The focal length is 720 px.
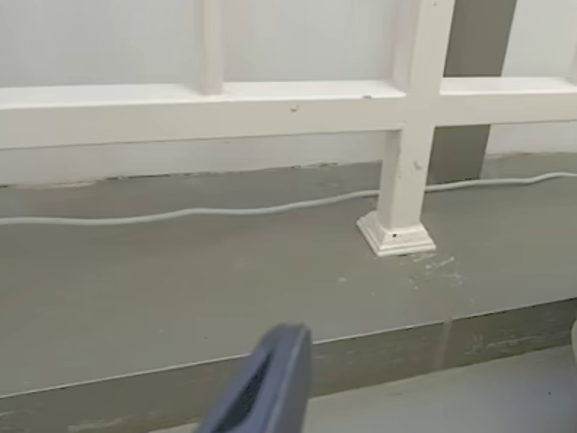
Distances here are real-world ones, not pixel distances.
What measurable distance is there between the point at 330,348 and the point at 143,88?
0.947 ft

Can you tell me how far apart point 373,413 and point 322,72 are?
0.478m

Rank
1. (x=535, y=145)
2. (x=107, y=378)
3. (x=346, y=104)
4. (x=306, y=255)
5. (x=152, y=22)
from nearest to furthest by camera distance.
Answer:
(x=107, y=378), (x=346, y=104), (x=306, y=255), (x=152, y=22), (x=535, y=145)

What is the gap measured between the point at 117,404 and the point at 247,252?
226mm

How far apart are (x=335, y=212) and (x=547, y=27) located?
418 mm

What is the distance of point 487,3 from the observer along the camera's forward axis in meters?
0.916

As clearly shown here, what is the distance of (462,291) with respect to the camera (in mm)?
754

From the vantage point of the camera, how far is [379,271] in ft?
2.549

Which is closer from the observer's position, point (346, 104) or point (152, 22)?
point (346, 104)

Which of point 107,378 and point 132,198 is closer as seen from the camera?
point 107,378

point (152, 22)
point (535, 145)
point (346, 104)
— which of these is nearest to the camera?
point (346, 104)

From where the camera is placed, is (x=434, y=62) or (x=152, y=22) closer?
(x=434, y=62)

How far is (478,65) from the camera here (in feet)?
3.144

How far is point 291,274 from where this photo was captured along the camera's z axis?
2.528ft

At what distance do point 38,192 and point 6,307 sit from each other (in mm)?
214

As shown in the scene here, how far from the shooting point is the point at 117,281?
74.6 centimetres

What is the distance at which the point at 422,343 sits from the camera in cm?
71.4

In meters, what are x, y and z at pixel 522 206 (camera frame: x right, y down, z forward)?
(0.308, -0.016, 0.919)

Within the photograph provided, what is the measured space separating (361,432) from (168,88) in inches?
14.30

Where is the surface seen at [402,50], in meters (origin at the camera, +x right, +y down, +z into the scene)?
(0.112, -0.162, 0.712)

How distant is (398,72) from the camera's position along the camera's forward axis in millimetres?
726

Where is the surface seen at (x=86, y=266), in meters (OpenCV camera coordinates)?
(-0.199, 0.053, 0.766)

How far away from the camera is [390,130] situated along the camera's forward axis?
0.736 meters
